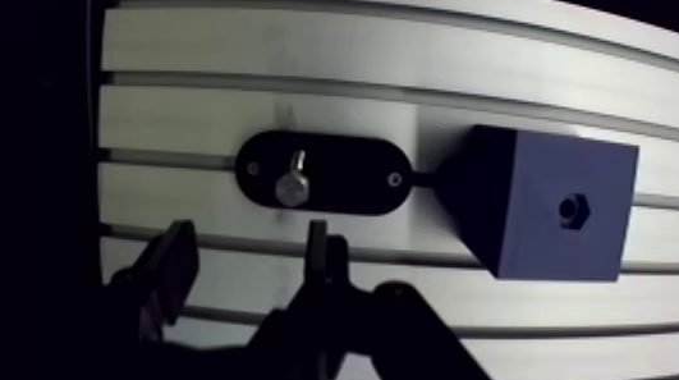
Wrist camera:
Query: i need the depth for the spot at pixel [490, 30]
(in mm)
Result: 285
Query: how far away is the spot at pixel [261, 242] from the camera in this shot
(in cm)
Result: 30.5
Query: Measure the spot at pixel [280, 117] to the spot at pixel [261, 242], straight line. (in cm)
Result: 7.9
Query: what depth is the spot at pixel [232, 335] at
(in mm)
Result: 310
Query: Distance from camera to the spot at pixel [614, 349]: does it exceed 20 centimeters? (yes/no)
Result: Yes
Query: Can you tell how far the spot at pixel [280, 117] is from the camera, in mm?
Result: 288
